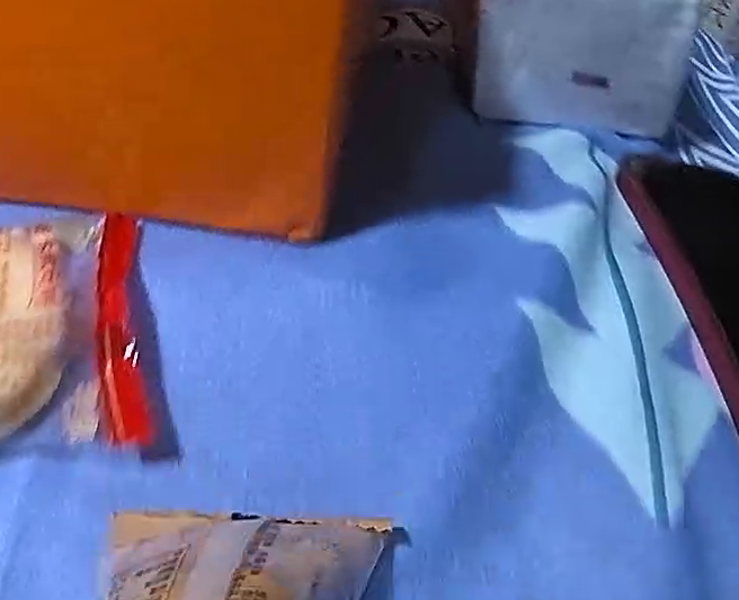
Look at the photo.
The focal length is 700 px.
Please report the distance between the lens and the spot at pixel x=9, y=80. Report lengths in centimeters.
17 cm.
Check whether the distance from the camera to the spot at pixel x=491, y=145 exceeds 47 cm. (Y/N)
N.
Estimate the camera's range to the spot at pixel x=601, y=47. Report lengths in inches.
10 in.
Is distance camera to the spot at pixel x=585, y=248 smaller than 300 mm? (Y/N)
Y.
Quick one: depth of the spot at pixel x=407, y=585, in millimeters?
148 mm.
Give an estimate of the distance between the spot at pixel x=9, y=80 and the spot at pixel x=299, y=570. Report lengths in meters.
0.15 m.
